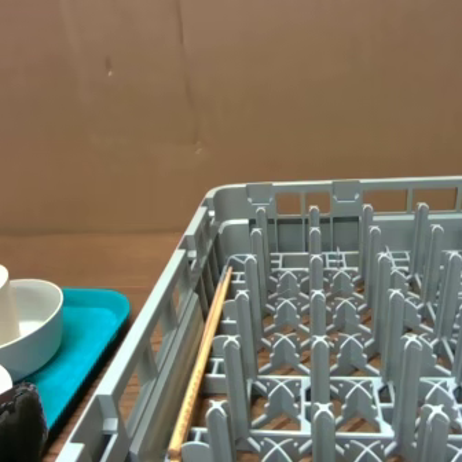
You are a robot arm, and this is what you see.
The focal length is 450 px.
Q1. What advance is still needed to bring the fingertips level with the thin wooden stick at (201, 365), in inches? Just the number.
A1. 7.8

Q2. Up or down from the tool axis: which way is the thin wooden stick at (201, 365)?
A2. down

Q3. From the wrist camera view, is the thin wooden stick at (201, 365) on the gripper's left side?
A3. yes

